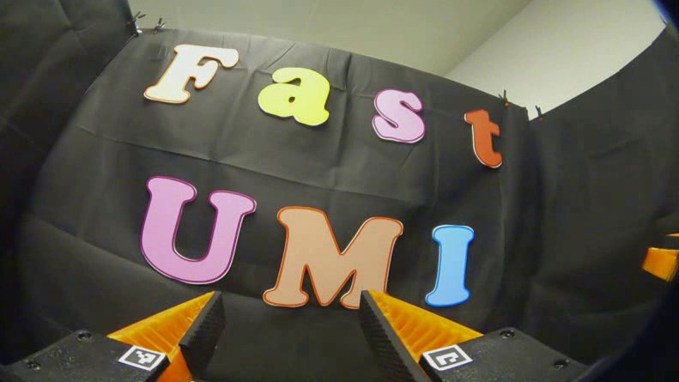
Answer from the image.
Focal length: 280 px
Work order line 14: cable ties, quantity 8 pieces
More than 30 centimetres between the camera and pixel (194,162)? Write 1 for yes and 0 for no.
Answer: 1
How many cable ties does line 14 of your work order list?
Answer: Line 14 lists 8 pieces.
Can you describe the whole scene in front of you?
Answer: A black cloth hangs like a wall, with large colourful letters on it in two rows, reading "Fast" above and "UMI" below. My open gripper's two orange and black fingers, with black and white markers near them, reach in from the bottom. A pale wall or ceiling shows above the cloth.
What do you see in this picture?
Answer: I see colourful letters spelling "Fast UMI" on a black cloth backdrop, with the two orange and black fingers of my gripper in front.
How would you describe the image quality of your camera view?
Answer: Fairly clear, with wide-angle distortion.
